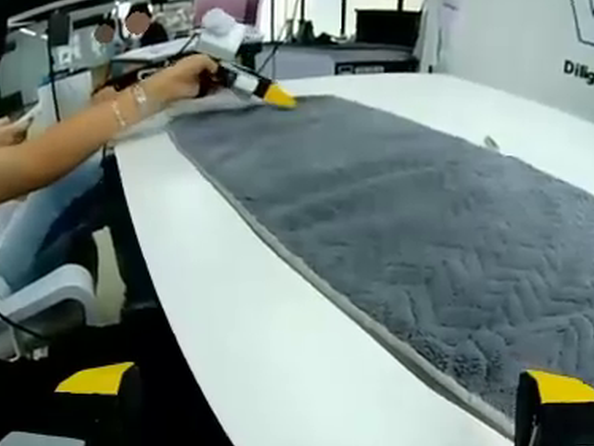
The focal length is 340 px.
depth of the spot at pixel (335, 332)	17 centimeters
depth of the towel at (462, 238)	22 centimeters
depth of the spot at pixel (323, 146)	37 centimeters
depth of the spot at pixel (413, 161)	33 centimeters
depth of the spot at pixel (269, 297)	19 centimeters
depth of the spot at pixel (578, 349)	12 centimeters
